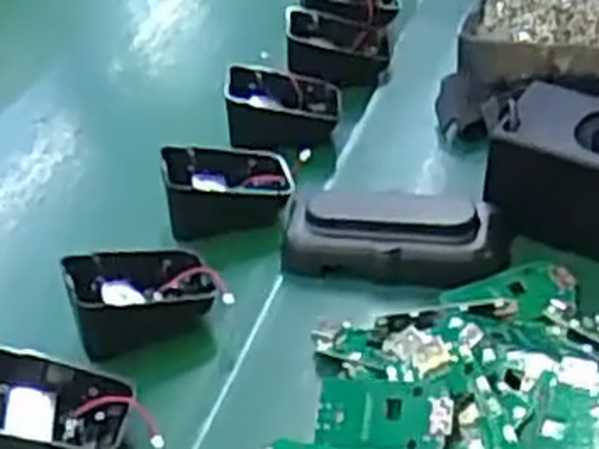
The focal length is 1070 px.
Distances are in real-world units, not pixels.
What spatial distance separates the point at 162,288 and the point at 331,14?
0.905 feet

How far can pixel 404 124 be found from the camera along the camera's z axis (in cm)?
64.6

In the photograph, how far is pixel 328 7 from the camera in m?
0.72

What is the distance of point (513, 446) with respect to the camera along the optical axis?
15.89 inches

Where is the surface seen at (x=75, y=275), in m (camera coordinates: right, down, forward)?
(-0.105, 0.024, 0.503)

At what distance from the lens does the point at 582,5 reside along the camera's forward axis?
68.5 centimetres

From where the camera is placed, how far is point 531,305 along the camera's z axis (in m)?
0.50

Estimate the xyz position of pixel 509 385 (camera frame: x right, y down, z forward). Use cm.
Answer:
(8.4, 6.4, 42.8)

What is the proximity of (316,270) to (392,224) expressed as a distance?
4.3cm

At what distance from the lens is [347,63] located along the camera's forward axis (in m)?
0.68

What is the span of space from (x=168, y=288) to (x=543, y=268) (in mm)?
181

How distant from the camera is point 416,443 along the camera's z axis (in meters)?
0.41

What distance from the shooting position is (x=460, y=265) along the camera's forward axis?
1.690ft

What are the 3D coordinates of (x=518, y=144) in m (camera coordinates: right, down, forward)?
(0.104, -0.038, 0.514)

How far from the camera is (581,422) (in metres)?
0.41
